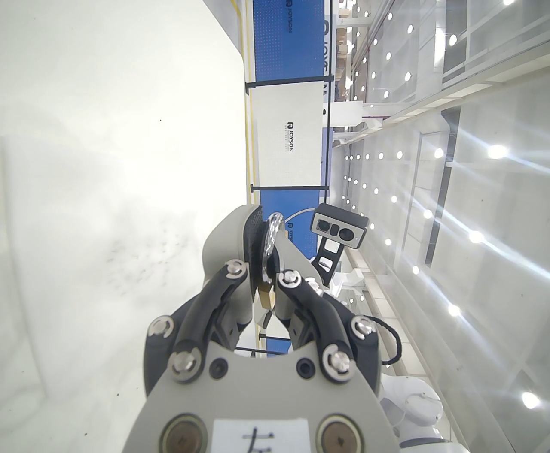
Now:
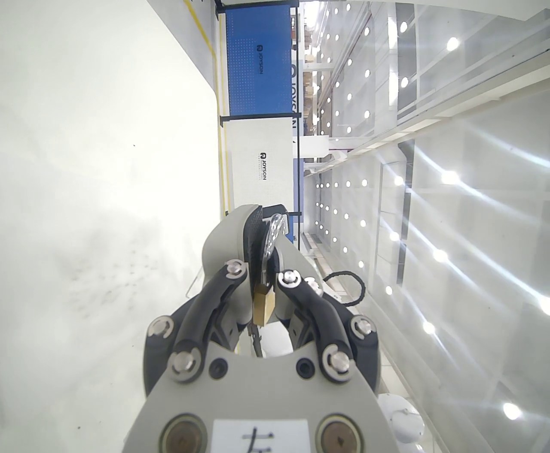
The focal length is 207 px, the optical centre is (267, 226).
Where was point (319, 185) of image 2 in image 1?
[349, 157]
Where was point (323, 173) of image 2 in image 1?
[354, 144]
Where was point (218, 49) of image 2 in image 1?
[243, 6]
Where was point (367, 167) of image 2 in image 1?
[404, 137]
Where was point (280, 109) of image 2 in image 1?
[310, 72]
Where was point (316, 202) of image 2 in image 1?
[344, 175]
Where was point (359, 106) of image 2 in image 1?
[399, 67]
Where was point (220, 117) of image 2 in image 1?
[245, 84]
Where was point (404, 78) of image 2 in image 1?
[453, 35]
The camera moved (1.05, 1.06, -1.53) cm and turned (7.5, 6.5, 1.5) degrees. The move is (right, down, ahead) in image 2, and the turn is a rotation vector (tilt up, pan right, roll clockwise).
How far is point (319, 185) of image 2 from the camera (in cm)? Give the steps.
Same point in image 1: (349, 157)
Lens distortion: small
Without the rotation = (349, 157) rotated by (-7.5, -6.5, -1.5) degrees = (319, 186)
Disparity in y = 186 - 185 = 1 px, too small to triangulate
Depth ≈ 723.6 cm
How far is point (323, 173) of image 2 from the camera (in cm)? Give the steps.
Same point in image 1: (354, 144)
Lens distortion: small
Without the rotation = (354, 144) rotated by (-7.5, -6.5, -1.5) degrees = (323, 175)
Disparity in y = 175 - 173 = 2 px, too small to triangulate
Depth ≈ 734.3 cm
